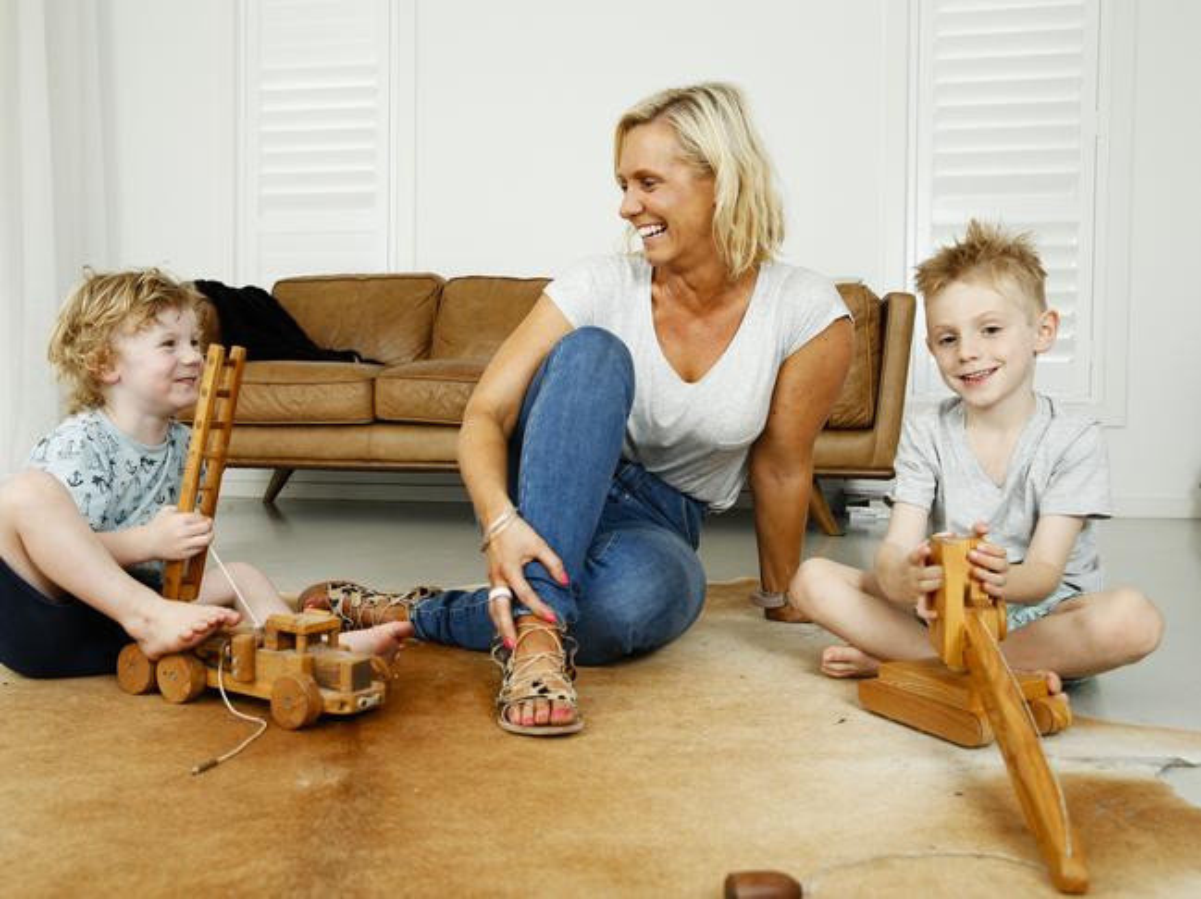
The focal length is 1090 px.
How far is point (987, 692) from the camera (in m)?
1.110
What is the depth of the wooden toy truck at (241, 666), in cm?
126.6
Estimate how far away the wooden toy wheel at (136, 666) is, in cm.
135.8
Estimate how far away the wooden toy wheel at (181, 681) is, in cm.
131.9
